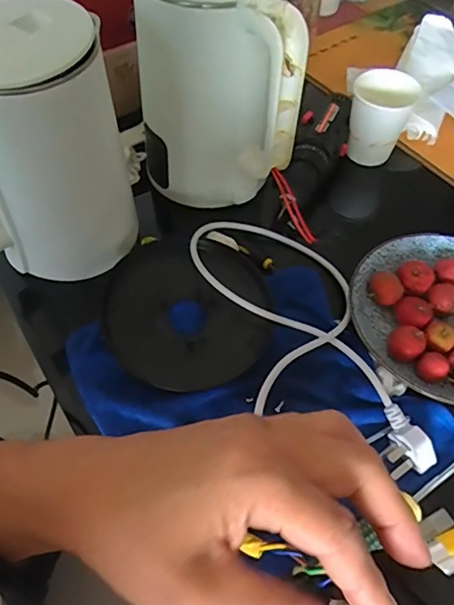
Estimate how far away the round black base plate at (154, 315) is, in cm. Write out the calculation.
Edge pixels: (102, 325), (272, 325)
True size ~ 16.1 cm
Size in pixels = 272 - 102 = 170 px
Focal length ~ 500 px
Distance = focal length * true size / size in pixels = 500 * 16.1 / 170 = 47.4 cm
